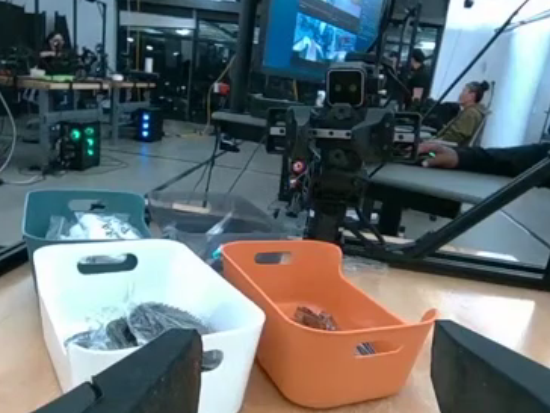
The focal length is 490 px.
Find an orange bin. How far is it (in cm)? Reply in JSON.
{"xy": [284, 271], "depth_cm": 55.2}
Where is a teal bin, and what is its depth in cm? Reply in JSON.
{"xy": [49, 203], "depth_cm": 62.1}
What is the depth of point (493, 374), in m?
0.081
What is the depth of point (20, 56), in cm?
412.3
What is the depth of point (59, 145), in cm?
442.1
